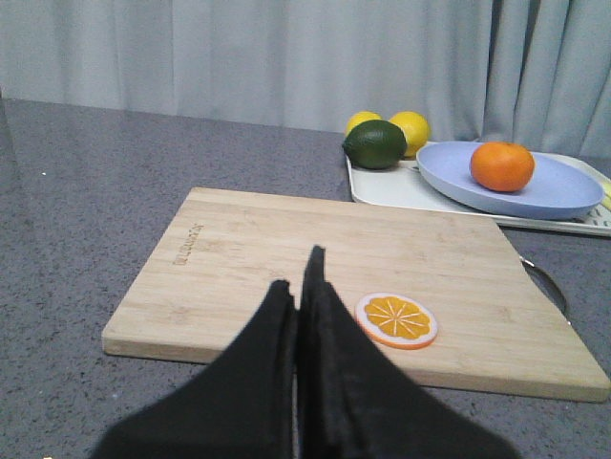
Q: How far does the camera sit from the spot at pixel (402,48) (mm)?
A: 750
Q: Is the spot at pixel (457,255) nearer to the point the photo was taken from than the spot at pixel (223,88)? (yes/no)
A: Yes
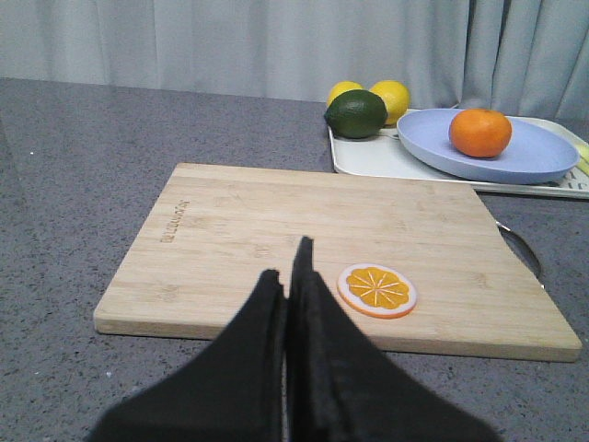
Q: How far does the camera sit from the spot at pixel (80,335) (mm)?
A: 301
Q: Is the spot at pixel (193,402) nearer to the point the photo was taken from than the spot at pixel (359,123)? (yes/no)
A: Yes
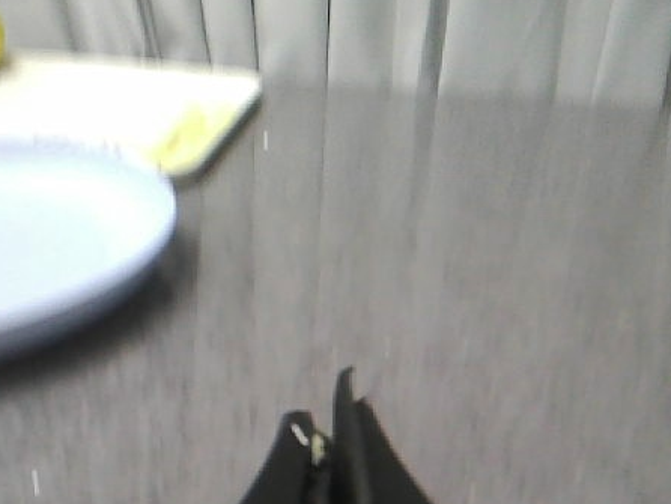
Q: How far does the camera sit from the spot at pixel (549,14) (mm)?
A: 710
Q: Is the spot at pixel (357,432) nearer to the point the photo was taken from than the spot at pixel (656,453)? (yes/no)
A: Yes
